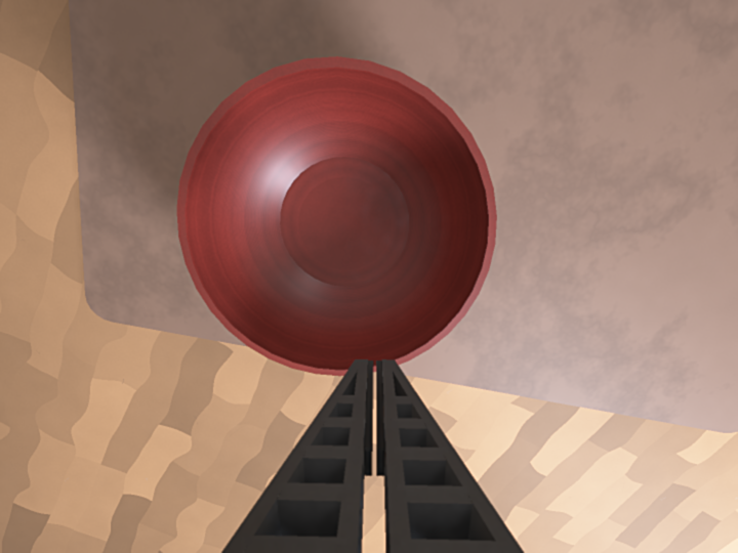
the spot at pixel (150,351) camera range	7.2 in.
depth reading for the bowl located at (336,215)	6.2 in.
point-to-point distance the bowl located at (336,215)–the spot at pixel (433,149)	2.2 in.
